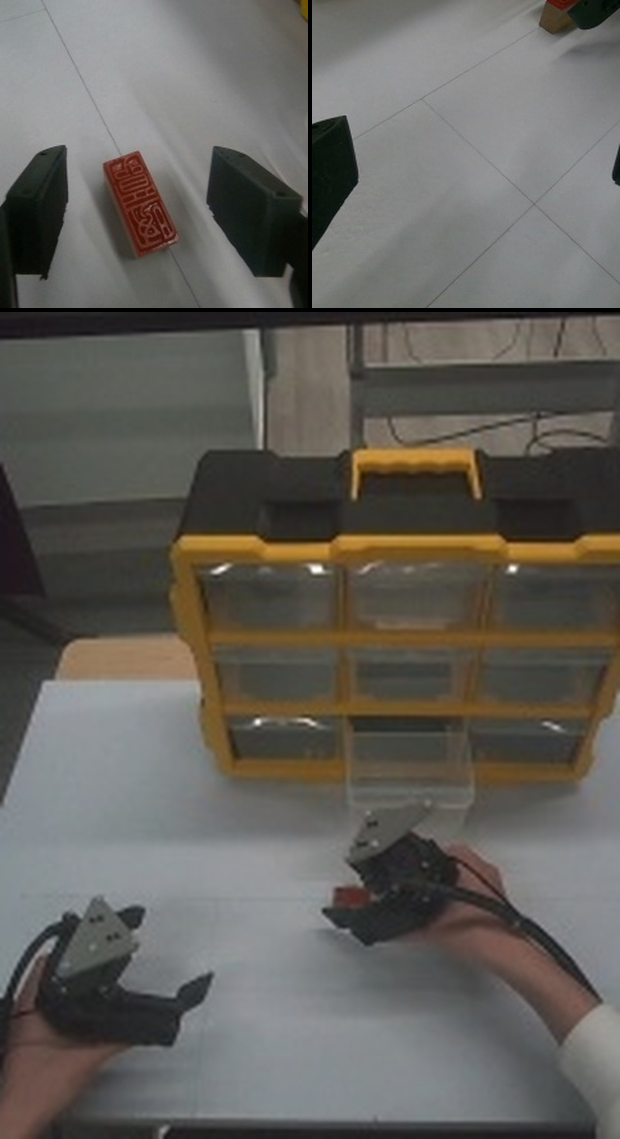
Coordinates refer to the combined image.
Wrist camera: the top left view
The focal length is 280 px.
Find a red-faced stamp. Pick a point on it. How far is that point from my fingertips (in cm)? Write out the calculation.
Where the fingertips would meet: pixel (136, 169), depth ≈ 11.2 cm
Red-faced stamp: pixel (139, 203), depth ≈ 9.8 cm
Ahead = object depth − fingertip depth = 9.8 − 11.2 = -1.4 cm
Right of the fingertips ≈ 0.0 cm
Down from the fingertips ≈ 1.1 cm
Distance = √(ahead² + right² + down²) = √((-1.4)² + 0.0² + 1.1²) = 1.8 cm
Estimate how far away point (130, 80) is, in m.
0.148
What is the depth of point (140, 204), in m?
0.097
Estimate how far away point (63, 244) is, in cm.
11.4
